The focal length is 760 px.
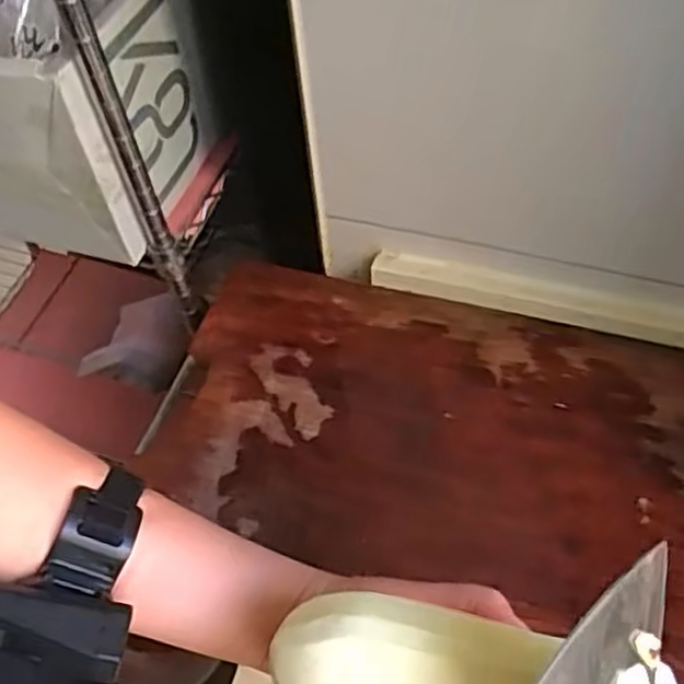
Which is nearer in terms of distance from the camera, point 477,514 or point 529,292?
point 477,514

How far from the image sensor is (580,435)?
60.4cm

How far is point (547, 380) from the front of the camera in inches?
25.06

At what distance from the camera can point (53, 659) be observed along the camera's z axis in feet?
1.090

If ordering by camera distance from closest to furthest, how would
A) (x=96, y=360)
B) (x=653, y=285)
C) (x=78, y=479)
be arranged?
1. (x=78, y=479)
2. (x=653, y=285)
3. (x=96, y=360)

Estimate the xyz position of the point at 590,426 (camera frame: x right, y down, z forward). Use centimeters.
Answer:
(20.3, 7.0, 60.9)

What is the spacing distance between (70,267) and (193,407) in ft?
2.590

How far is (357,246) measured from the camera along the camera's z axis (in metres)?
0.723

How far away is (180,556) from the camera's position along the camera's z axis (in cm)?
39.2

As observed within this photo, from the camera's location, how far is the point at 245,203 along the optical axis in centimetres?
78.6

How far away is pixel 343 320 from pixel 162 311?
26.5cm

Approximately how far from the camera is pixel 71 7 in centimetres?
48.5

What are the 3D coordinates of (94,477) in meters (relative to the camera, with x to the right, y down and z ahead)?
(-0.129, 0.072, 0.395)

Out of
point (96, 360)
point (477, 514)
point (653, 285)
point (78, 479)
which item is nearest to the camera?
point (78, 479)

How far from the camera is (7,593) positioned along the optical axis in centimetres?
34.6

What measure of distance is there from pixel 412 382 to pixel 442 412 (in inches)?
1.53

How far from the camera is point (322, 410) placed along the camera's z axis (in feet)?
2.089

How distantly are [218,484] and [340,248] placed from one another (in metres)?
0.260

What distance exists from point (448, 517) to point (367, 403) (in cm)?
12.2

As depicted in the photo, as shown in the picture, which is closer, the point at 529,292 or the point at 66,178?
the point at 66,178

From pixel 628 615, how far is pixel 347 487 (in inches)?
12.83

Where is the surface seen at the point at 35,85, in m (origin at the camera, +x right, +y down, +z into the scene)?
(-0.201, -0.167, 0.516)

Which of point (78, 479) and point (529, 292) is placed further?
point (529, 292)
